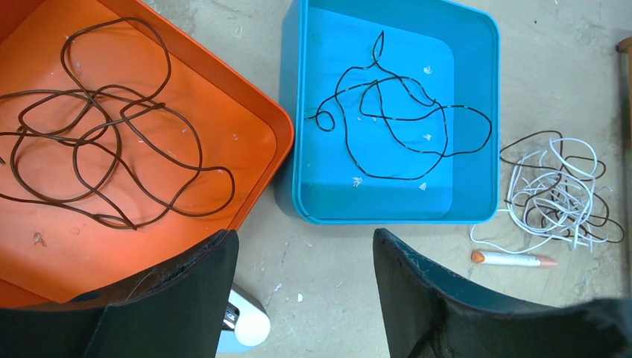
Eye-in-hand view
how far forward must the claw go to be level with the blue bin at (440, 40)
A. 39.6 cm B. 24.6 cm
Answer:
B
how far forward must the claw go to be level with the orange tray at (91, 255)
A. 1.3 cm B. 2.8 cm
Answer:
B
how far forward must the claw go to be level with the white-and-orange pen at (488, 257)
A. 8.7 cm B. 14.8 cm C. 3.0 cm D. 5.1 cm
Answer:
A
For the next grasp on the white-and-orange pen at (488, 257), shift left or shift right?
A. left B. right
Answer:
B
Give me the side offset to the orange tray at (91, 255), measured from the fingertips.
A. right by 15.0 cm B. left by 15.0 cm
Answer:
B
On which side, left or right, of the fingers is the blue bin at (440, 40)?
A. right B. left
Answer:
A
